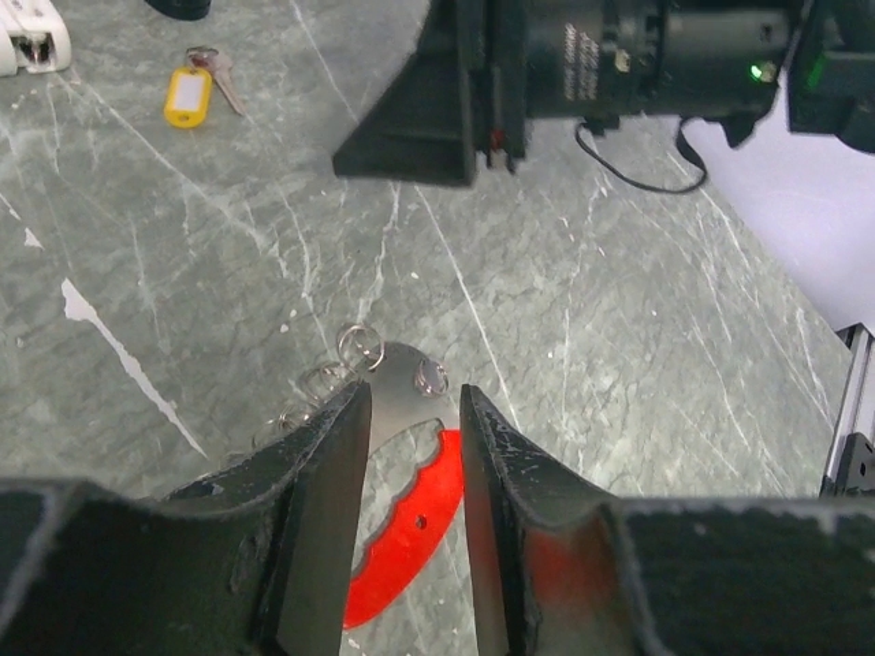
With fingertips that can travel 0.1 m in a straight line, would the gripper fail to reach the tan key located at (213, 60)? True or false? True.
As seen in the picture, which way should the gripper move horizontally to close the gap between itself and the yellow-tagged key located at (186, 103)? Left.
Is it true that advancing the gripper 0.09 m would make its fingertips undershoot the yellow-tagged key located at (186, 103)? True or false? True.
